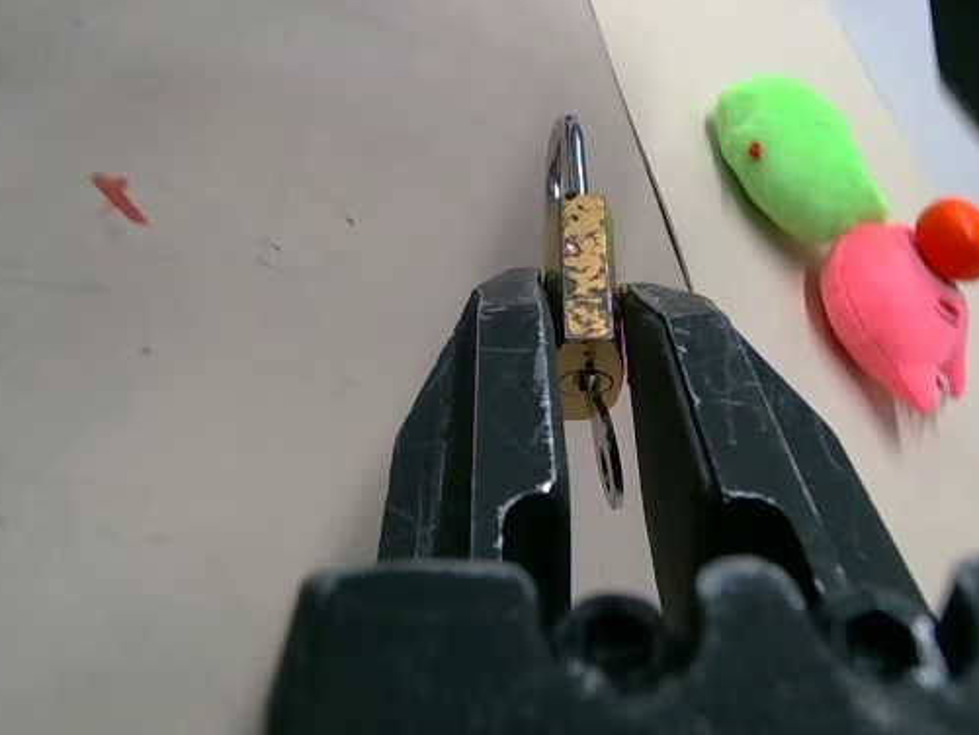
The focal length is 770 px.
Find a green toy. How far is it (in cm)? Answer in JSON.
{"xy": [796, 157], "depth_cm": 36.5}
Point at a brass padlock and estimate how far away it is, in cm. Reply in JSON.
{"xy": [581, 278], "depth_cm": 9.7}
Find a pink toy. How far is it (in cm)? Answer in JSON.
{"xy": [897, 305], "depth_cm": 34.6}
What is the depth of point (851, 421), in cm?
34.0
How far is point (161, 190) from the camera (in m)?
0.184
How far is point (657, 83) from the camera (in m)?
0.389
